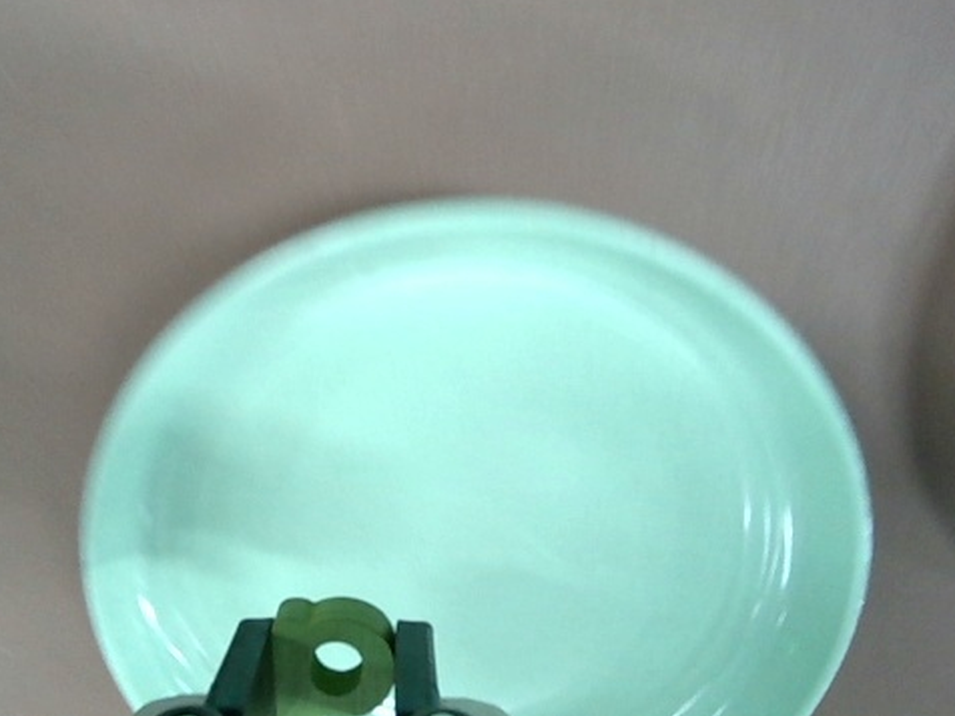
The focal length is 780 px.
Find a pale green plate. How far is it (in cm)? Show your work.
Location: (516, 424)
Endpoints: (108, 416), (869, 540)
Span in the image = √((869 - 108)² + (540 - 416)²) = 771 px
Real span ≈ 18.5 cm
Depth = focal length × real span / span in the image = 780 × 18.5 / 771 = 18.7 cm
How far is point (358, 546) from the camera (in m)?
0.22
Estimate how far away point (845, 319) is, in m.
0.20
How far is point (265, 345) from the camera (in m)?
0.19
